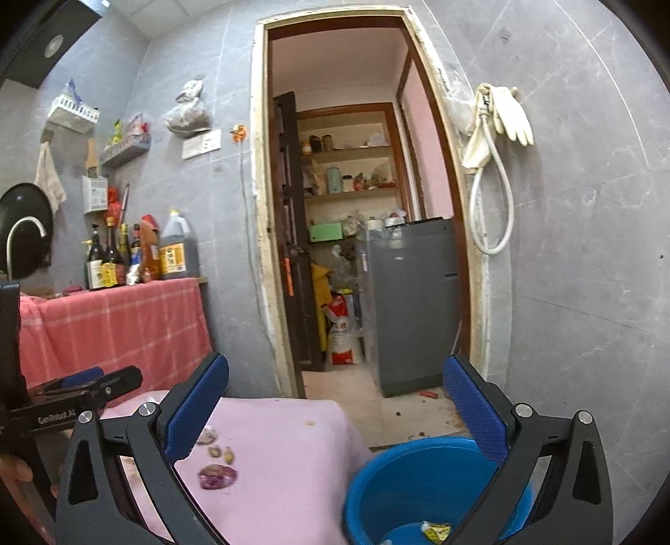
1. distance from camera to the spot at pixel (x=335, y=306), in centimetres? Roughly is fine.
The depth of the spot at pixel (x=335, y=306) is 176 centimeters.
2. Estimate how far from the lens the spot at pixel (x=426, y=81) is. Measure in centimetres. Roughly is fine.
From where the picture was taken, the spot at pixel (x=426, y=81) is about 80 centimeters away.
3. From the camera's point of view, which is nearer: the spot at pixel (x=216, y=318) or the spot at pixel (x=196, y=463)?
Out of the spot at pixel (x=216, y=318) and the spot at pixel (x=196, y=463), closest to the camera is the spot at pixel (x=196, y=463).
